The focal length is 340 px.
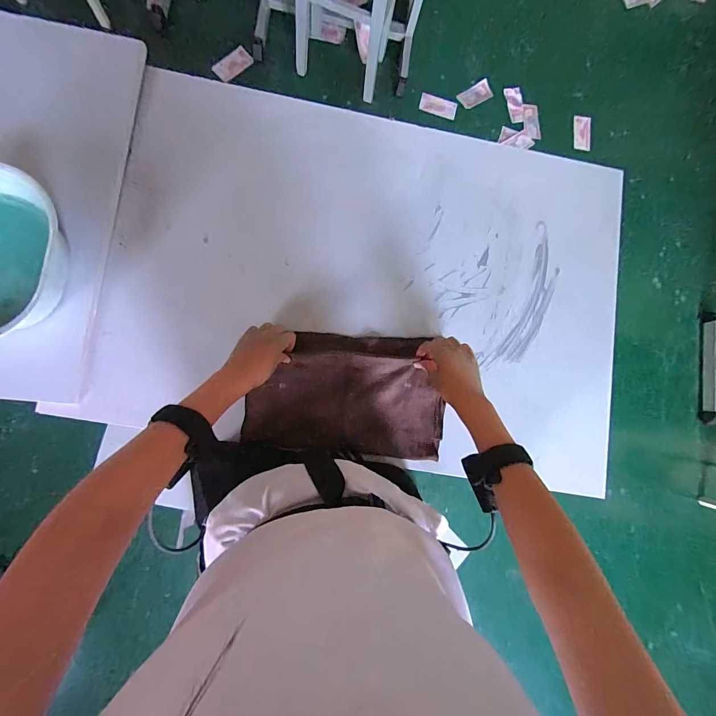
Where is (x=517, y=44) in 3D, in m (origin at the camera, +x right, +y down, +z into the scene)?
(0.650, -1.277, 1.391)

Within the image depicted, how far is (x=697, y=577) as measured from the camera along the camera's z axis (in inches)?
52.56

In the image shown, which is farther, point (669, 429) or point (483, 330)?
point (669, 429)

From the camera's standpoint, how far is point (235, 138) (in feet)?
1.944

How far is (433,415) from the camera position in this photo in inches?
21.60

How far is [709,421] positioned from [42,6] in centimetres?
303.7

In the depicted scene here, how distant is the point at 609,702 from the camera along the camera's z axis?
0.210 metres

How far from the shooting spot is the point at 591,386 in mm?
588

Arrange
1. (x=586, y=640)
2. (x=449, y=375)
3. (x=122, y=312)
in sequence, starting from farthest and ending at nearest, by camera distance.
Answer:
(x=122, y=312), (x=449, y=375), (x=586, y=640)

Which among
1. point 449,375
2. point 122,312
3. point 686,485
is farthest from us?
point 686,485

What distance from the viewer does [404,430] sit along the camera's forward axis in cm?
53.8

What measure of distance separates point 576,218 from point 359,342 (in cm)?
45.4

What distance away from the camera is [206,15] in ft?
4.225

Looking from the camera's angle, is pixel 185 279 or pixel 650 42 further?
pixel 650 42

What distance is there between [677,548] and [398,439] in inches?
61.95

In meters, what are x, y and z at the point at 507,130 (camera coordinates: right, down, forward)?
(0.611, -0.927, 1.394)

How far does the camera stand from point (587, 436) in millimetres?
579

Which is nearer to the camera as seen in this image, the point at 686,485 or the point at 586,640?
the point at 586,640

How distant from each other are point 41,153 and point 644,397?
1.957m

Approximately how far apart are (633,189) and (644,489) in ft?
4.016

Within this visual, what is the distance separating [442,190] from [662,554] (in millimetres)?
1680

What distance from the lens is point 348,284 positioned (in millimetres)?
569

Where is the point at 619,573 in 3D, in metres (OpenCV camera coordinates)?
(1.035, 0.854, 1.353)
